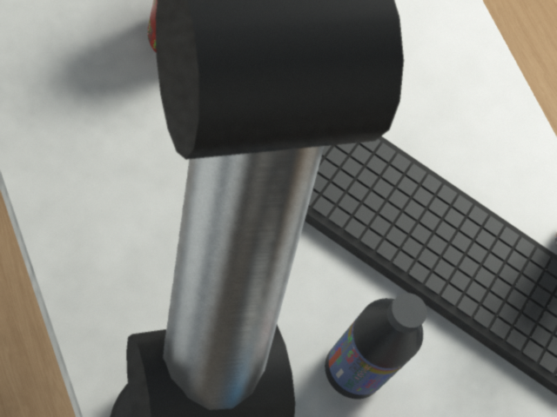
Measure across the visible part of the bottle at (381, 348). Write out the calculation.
Real size ≈ 5.7 cm
Edges: (354, 320), (401, 368)
Apparent size = sqrt((401 - 354)^2 + (368 - 320)^2) = 67 px
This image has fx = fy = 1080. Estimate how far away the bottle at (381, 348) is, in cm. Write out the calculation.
Depth = focal length * real size / apparent size = 1080 * 5.7 / 67 = 91.9 cm
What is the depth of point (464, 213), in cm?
109.7
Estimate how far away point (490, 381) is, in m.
1.04
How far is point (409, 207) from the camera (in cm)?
108.6
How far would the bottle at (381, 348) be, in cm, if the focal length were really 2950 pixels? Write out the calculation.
Depth = focal length * real size / apparent size = 2950 * 5.7 / 67 = 251.0 cm
